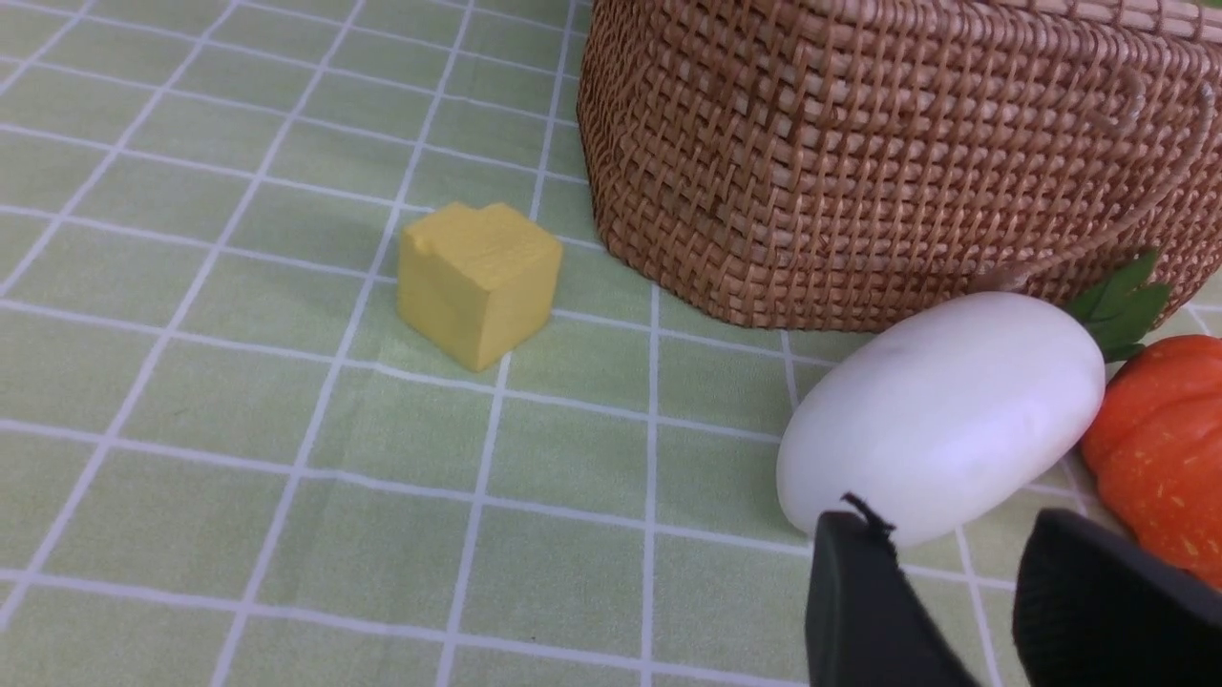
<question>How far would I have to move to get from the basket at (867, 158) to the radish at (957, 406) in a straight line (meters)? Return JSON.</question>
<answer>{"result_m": 0.081}</answer>
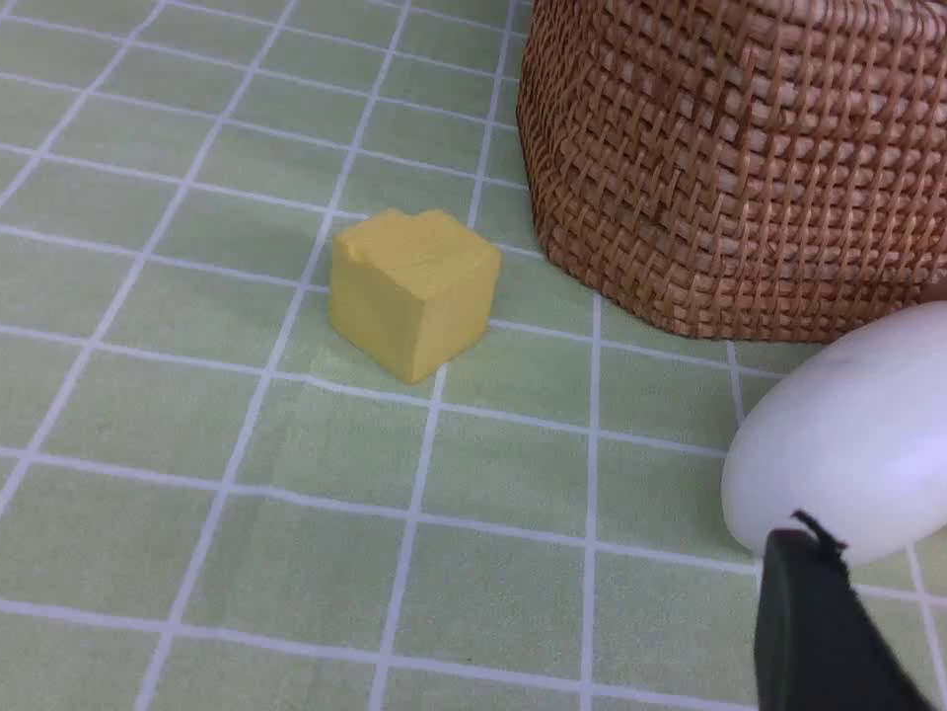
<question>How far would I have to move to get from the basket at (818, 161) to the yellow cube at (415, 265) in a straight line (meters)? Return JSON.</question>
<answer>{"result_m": 0.120}</answer>
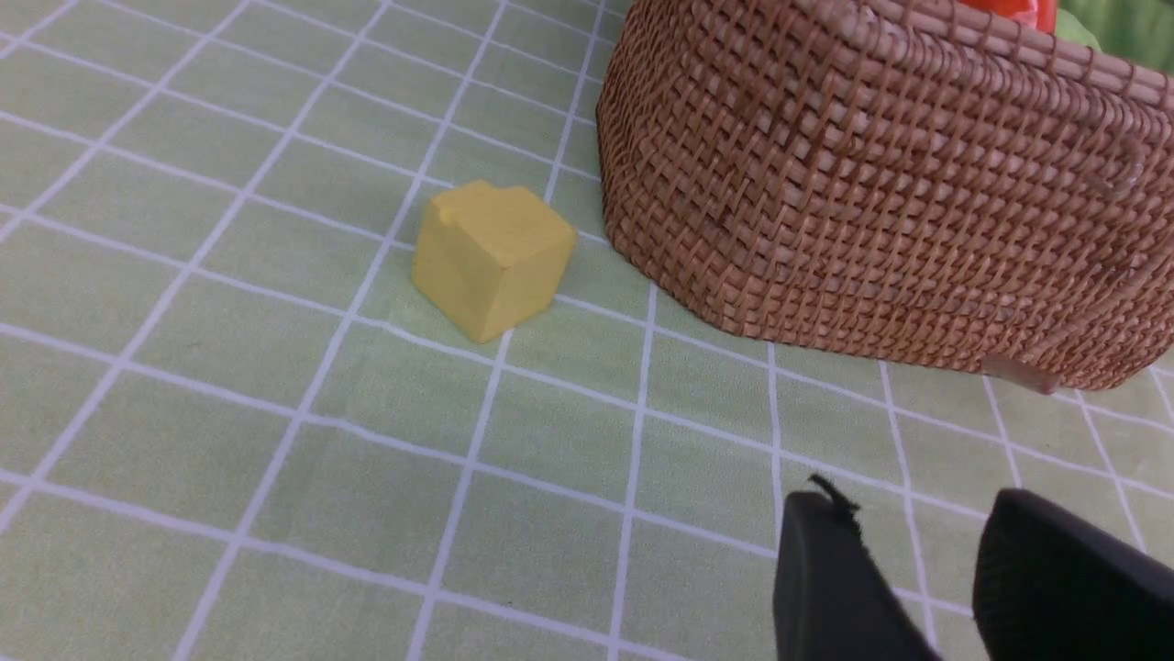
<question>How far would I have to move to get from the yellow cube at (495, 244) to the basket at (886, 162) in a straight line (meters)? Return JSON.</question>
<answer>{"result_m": 0.123}</answer>
